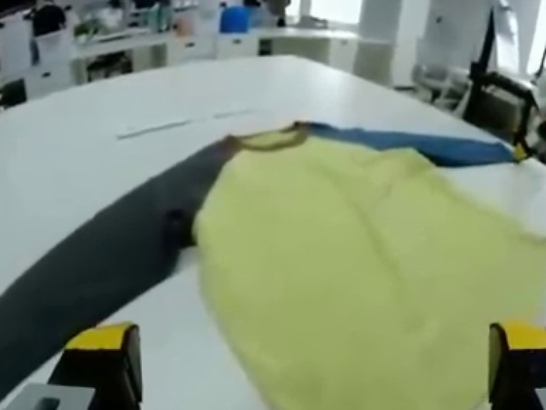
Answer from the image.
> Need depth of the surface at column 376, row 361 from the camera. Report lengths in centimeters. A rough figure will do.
approx. 18 cm
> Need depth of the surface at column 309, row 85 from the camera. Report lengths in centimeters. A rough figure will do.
approx. 74 cm
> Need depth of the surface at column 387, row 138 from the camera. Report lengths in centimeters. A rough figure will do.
approx. 47 cm
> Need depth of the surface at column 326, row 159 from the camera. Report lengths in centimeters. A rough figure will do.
approx. 39 cm
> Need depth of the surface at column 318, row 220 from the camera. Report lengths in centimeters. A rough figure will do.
approx. 29 cm
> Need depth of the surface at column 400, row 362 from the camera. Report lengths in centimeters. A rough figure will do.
approx. 17 cm
